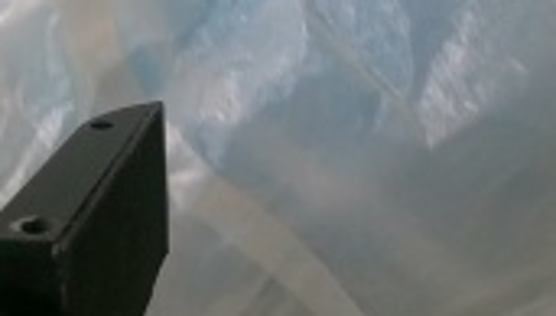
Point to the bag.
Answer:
(323, 1)

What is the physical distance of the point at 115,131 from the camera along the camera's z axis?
0.098 metres

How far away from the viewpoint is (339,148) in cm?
15.1

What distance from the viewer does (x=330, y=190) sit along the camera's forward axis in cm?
15.1

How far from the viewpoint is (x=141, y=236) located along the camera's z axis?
98 mm

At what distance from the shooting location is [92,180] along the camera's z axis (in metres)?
0.085
